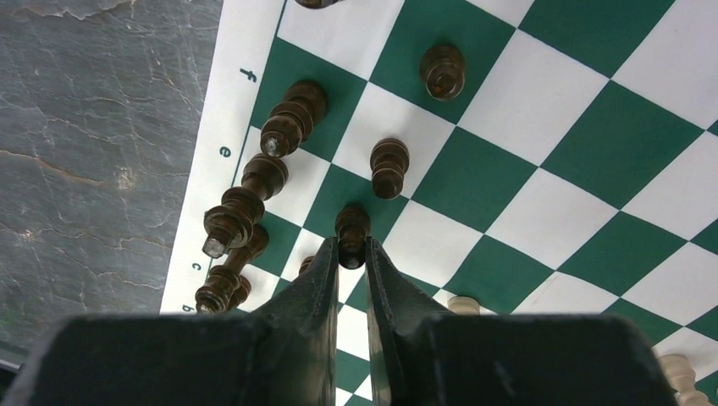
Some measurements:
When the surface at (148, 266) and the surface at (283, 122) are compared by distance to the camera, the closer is the surface at (283, 122).
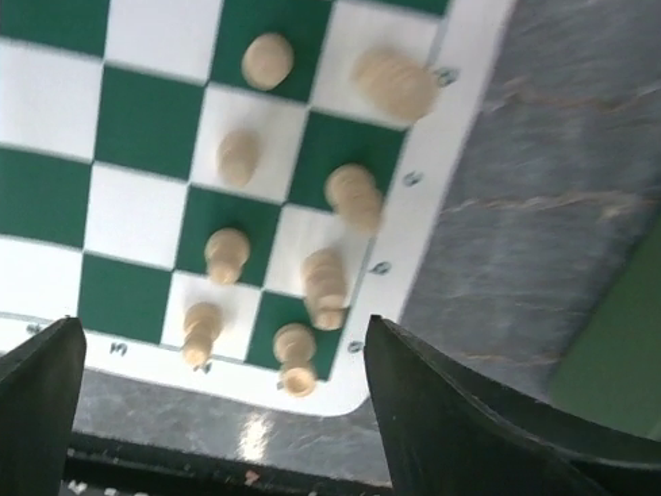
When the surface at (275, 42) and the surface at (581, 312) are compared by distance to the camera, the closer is the surface at (275, 42).
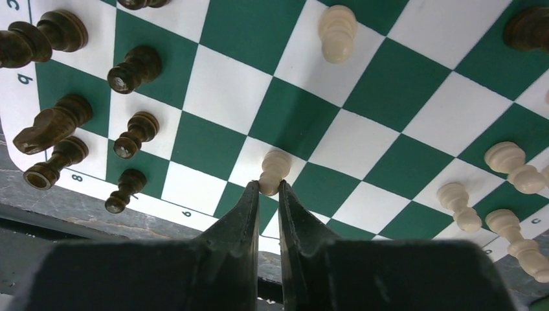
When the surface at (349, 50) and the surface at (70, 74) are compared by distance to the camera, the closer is the surface at (349, 50).
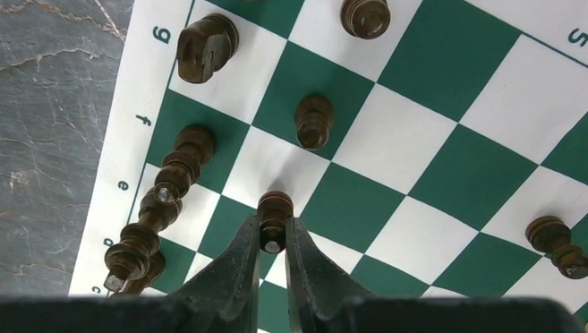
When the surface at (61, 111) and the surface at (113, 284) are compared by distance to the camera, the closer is the surface at (113, 284).
